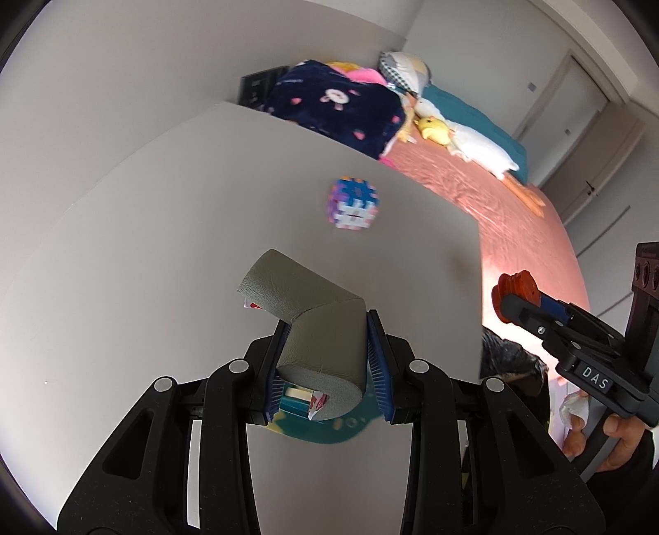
1. Can you tell how far pixel (284, 454) is from the camera, in mm? No need to be exact.
137 mm
2. Find a pale counter. Give the pixel, then the depth in mm. It may not be in the frame, in which case answer can't see it.
(144, 267), 176 mm
